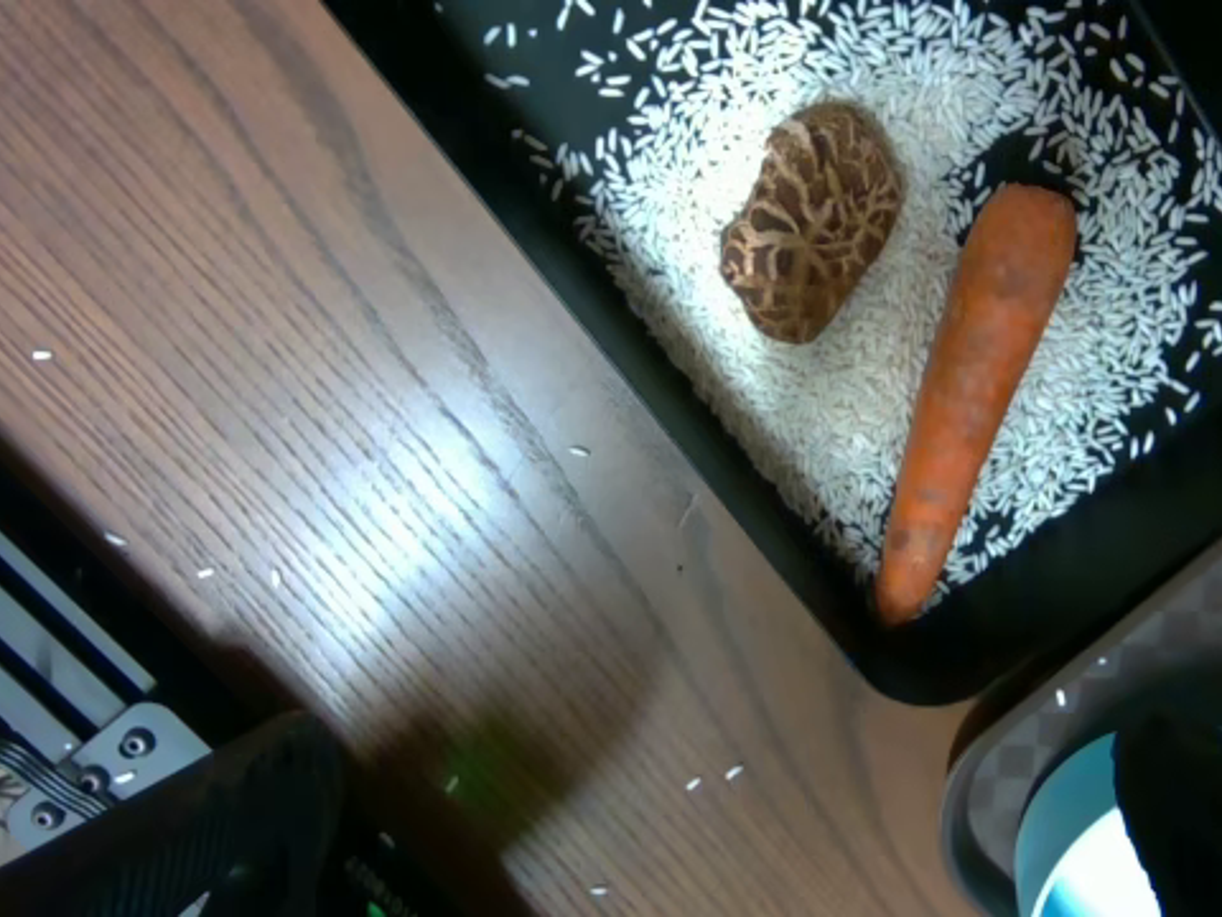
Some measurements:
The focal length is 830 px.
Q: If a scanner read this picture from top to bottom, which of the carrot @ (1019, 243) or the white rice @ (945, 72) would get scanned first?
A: the white rice
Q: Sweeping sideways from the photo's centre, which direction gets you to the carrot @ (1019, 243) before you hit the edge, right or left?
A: right
